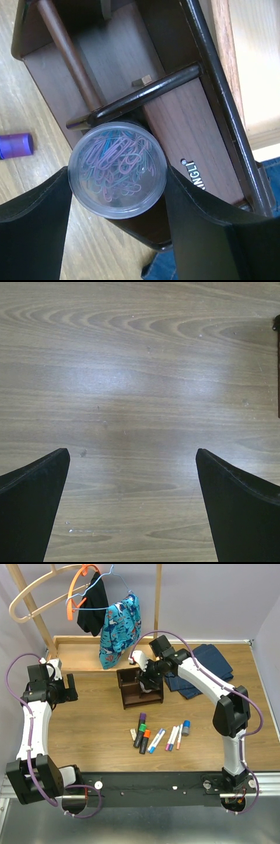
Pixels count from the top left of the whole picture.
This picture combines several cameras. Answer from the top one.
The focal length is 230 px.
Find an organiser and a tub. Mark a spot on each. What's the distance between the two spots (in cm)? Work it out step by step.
Organiser: at (132, 64), depth ≈ 17.3 cm
Tub: at (115, 157), depth ≈ 14.0 cm
Gap across the image ≈ 6.9 cm
Depth gap = 17.3 - 14.0 = 3.3 cm
Total distance = √(gap across the image² + depth gap²) = √(6.9² + 3.3²) = 7.6 cm
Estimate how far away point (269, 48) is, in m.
0.27
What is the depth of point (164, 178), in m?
0.14
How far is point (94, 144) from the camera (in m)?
0.14
